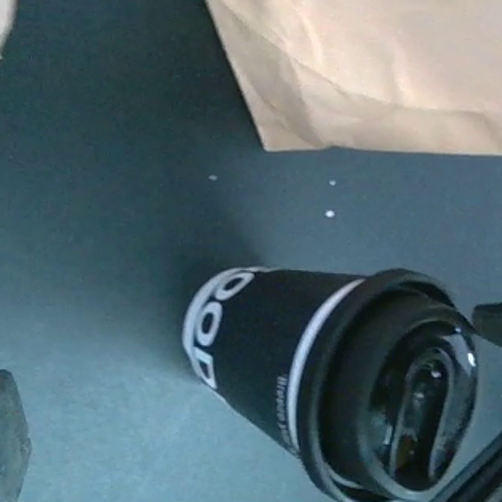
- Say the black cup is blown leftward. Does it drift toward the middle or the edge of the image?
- The middle
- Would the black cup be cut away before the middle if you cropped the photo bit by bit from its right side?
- Yes
